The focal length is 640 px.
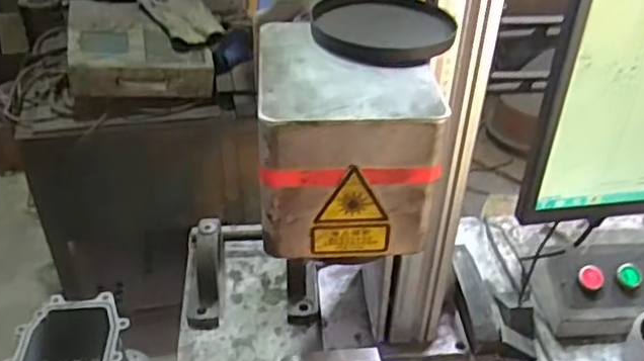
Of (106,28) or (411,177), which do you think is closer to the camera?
(411,177)

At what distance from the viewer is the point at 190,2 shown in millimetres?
1560

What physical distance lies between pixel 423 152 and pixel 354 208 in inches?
2.02

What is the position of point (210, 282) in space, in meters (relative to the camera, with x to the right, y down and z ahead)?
(-0.136, 0.124, 0.783)

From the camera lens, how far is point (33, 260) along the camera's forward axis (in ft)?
6.750

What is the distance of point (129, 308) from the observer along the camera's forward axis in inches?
74.08

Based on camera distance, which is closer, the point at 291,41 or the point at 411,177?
the point at 411,177

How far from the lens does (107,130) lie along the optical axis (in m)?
1.439

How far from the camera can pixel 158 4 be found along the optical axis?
1553 millimetres

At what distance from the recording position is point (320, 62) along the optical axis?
370mm

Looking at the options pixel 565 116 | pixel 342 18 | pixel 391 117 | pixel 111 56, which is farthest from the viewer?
pixel 111 56

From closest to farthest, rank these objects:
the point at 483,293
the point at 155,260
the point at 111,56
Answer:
the point at 483,293
the point at 111,56
the point at 155,260

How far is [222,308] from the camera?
803 millimetres

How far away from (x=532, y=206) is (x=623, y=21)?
0.619ft

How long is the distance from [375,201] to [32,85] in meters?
1.367

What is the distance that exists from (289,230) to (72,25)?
127.7 cm

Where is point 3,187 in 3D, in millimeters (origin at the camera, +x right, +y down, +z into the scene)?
(-1108, 25, 2257)

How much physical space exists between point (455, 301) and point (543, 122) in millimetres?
309

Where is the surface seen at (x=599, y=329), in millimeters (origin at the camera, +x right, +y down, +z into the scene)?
(329, 176, 752)

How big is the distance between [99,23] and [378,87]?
1286mm

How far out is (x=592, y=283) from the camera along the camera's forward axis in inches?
30.45

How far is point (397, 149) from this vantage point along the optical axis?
1.090 feet

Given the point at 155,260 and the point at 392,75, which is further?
the point at 155,260
